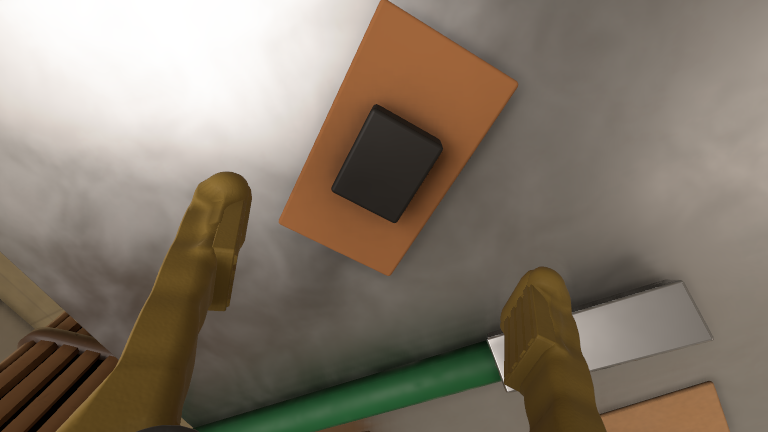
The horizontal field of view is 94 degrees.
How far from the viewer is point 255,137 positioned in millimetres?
205

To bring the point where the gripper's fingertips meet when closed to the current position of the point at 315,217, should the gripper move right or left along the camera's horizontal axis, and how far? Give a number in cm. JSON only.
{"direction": "left", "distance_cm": 3.7}

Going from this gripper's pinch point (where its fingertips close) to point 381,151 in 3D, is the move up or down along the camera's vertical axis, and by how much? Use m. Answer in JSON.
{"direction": "up", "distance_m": 0.042}

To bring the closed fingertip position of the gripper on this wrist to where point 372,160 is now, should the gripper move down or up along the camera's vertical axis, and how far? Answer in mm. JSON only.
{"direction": "up", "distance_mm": 39}

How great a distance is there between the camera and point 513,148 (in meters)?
0.201

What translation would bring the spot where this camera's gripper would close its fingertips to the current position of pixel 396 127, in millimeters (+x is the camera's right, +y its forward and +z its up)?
(5, 20, 52)

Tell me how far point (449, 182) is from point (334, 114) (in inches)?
2.55

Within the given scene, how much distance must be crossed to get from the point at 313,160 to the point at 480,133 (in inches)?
3.20

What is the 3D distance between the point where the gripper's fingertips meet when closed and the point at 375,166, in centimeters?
4.6

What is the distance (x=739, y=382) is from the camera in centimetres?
26.8

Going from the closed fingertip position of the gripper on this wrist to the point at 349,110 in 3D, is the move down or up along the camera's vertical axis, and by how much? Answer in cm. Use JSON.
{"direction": "up", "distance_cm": 6.3}

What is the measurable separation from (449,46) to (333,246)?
0.114 meters

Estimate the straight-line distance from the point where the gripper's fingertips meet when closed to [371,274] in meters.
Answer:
0.110

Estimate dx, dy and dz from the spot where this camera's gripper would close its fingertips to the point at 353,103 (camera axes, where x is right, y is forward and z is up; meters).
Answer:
(-0.015, 0.031, 0.065)

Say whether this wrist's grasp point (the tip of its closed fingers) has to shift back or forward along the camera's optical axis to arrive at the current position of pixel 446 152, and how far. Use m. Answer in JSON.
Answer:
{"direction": "forward", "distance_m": 0.038}

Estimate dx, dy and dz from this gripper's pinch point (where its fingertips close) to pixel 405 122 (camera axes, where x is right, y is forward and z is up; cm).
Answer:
(0.9, 2.5, 5.5)

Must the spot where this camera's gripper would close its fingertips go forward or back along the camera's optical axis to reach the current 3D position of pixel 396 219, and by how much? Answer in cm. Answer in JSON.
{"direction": "forward", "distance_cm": 3.9}

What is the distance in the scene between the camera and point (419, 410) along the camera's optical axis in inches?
11.74

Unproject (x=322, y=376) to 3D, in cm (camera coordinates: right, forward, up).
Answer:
(-4.9, 28.6, -12.7)

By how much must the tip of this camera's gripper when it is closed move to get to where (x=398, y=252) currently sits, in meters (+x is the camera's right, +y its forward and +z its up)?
(0.007, 0.064, -0.006)
